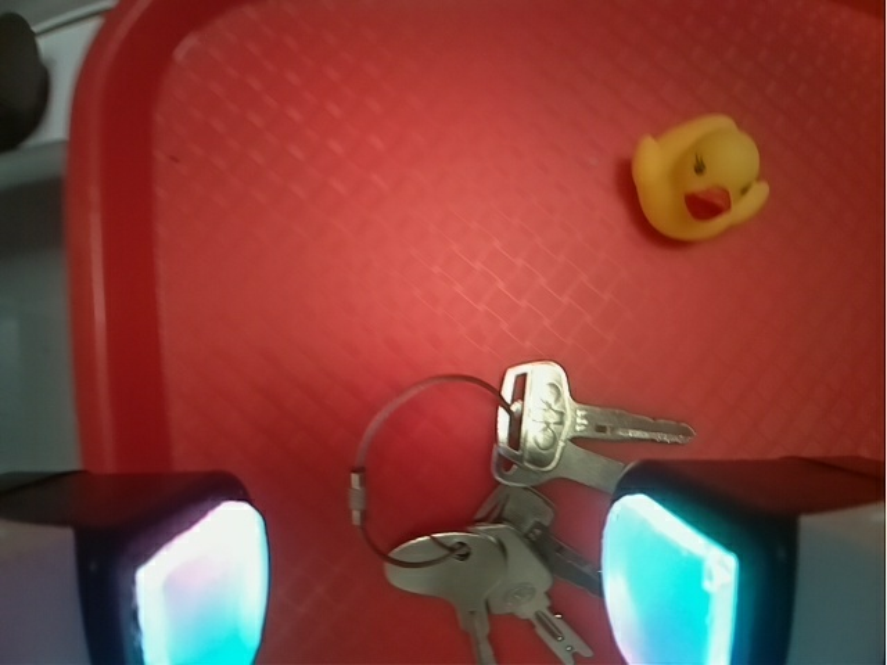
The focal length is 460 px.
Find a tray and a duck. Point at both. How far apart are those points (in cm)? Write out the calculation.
Tray: at (337, 204), depth ≈ 13.0 cm
Duck: at (700, 187), depth ≈ 10.6 cm
Gap in the image plane ≈ 9.1 cm
Depth gap = 13.0 − 10.6 = 2.4 cm
Total distance = √(gap in the image plane² + depth gap²) = √(9.1² + 2.4²) = 9.4 cm
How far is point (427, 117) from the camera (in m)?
0.130
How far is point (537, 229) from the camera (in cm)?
12.9
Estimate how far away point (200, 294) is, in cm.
13.1
